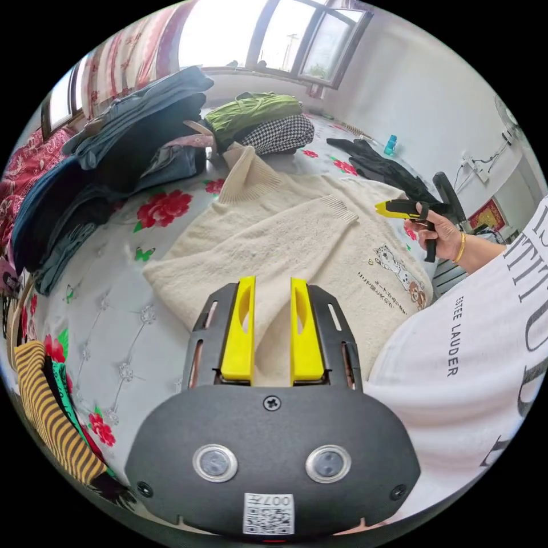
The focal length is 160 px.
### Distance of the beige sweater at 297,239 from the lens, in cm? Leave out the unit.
33.9

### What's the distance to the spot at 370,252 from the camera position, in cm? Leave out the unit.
38.2

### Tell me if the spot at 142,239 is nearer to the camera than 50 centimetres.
Yes.

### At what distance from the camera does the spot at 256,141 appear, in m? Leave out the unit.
0.371

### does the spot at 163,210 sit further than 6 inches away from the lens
Yes.

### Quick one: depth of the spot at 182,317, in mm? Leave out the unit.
211

